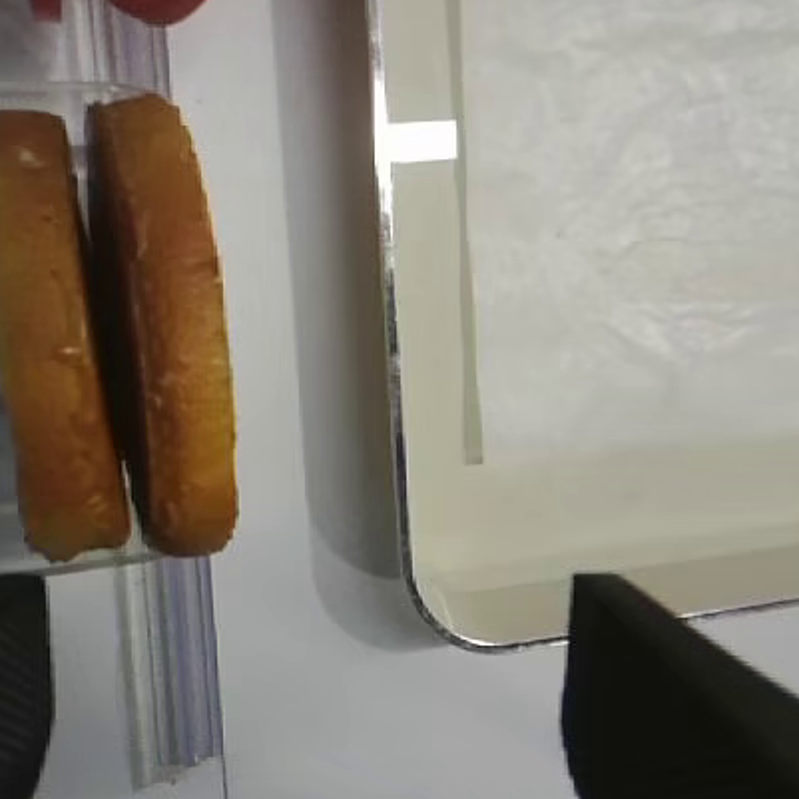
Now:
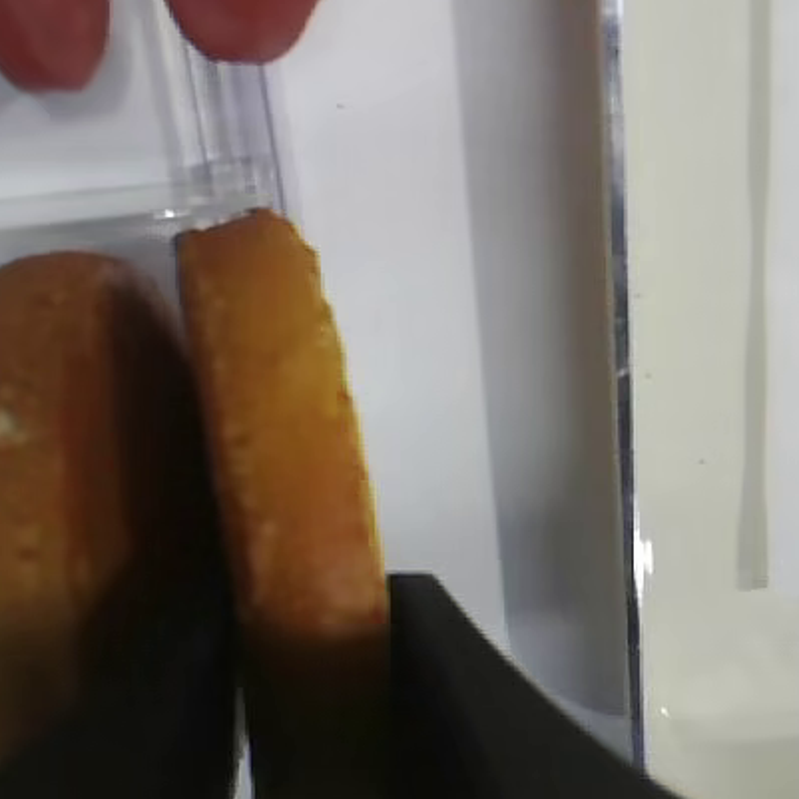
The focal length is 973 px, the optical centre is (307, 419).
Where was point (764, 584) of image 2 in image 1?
[481, 461]
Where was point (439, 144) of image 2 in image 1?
[265, 133]
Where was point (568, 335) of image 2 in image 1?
[350, 273]
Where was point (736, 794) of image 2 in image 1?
[475, 619]
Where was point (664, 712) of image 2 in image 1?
[423, 566]
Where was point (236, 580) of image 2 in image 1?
moved
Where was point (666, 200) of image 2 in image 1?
[407, 183]
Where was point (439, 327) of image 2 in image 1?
[263, 261]
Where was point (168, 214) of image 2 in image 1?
hidden
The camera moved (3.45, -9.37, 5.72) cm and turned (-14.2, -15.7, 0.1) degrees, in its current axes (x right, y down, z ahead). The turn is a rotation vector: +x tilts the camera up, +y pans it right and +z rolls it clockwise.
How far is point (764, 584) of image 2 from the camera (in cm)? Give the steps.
In image 1: (481, 461)
Lens distortion: small
Without the rotation = (481, 461) rotated by (14.2, 15.7, -0.1) degrees = (787, 207)
Parallax in y = 207 - 584 = -377 px
Pixels from centre = 207 - 419 = -212 px
Depth = (focal length * move down - pixels from centre * move ahead) / parallax = (973 * (-9.37) - (-212) * 5.72) / (-377) = (-9117.01 - (-1212.64)) / (-377) = -7904.37 / (-377) = 21.0 cm
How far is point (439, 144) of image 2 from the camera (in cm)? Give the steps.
In image 1: (265, 133)
Lens distortion: small
Without the rotation = (265, 133) rotated by (14.2, 15.7, -0.1) degrees = (547, -170)
Parallax in y = -170 - 144 = -314 px
Pixels from centre = -170 - 419 = -589 px
Depth = (focal length * move down - pixels from centre * move ahead) / parallax = (973 * (-9.37) - (-589) * 5.72) / (-314) = (-9117.01 - (-3369.08)) / (-314) = -5747.93 / (-314) = 18.3 cm
